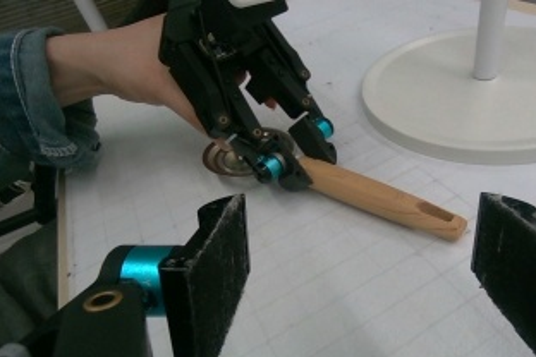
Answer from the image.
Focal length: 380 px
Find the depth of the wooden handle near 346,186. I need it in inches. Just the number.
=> 9.3
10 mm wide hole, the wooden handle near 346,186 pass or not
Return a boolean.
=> false
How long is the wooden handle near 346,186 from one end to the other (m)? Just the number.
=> 0.106
